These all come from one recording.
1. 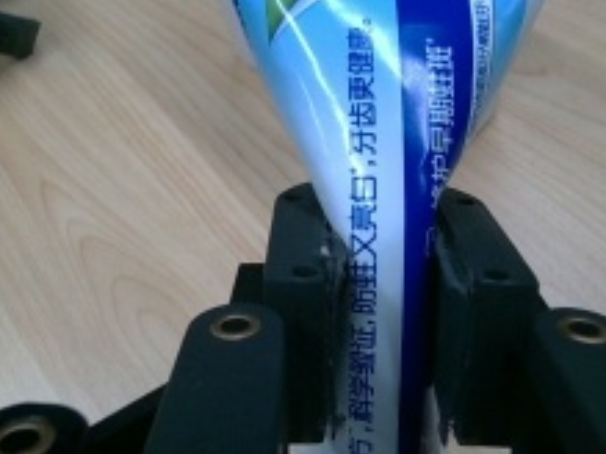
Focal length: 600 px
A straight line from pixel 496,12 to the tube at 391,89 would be 2 centimeters long.
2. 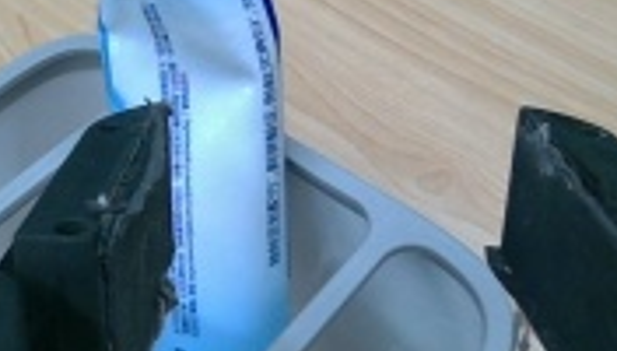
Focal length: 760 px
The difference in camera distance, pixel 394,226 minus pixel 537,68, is -18 centimeters.
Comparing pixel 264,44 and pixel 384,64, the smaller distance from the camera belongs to pixel 264,44.
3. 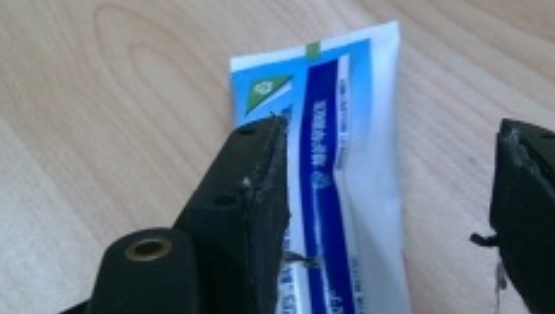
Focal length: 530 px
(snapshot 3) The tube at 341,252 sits 13 centimeters from the camera.
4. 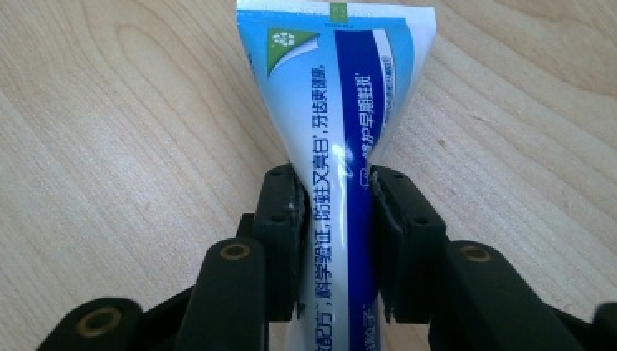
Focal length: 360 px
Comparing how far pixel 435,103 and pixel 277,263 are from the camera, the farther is pixel 435,103.
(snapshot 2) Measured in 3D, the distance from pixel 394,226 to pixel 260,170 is 3 centimeters.
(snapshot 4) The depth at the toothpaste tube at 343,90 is 9 centimeters.
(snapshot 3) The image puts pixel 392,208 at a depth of 15 centimeters.
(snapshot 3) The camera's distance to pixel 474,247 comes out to 16 centimeters.
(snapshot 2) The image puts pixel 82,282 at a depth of 7 centimeters.
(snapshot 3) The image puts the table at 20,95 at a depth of 18 centimeters.
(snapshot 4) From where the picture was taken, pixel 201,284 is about 6 centimeters away.
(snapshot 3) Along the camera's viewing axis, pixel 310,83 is 16 centimeters out.
